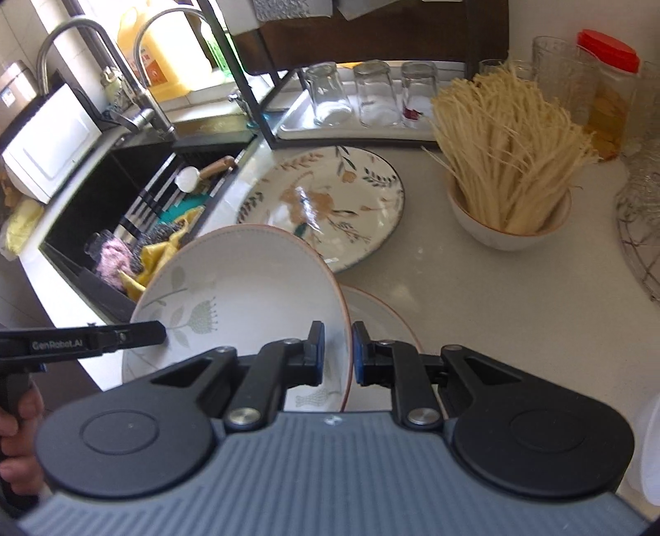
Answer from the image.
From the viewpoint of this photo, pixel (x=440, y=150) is 36 cm away.
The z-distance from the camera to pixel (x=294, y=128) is 45 cm.
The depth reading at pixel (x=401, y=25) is 31 cm.
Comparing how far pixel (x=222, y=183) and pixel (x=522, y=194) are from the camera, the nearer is pixel (x=522, y=194).
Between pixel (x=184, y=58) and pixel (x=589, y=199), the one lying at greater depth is pixel (x=184, y=58).
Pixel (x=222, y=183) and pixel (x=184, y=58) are 44 cm apart.
